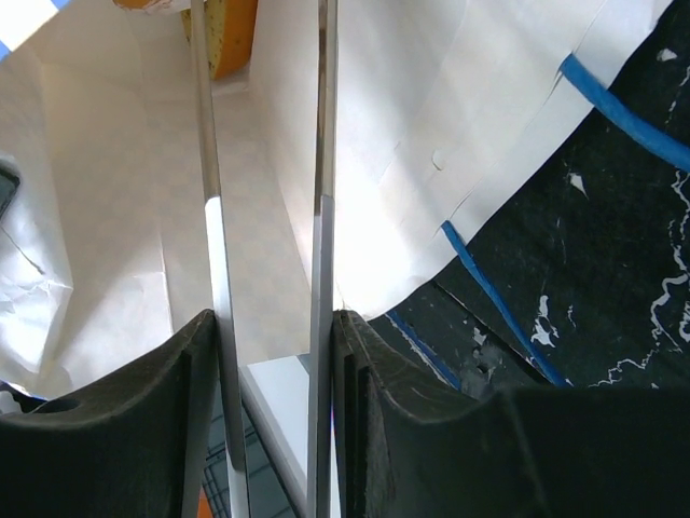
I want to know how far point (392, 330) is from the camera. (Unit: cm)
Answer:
35.1 centimeters
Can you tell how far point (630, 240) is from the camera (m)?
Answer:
0.141 meters
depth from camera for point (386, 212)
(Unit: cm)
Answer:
26.9 centimeters
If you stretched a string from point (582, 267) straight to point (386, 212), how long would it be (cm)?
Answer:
12.5 centimeters
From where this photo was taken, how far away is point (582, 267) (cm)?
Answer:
16.2 centimeters
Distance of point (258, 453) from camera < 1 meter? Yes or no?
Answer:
no
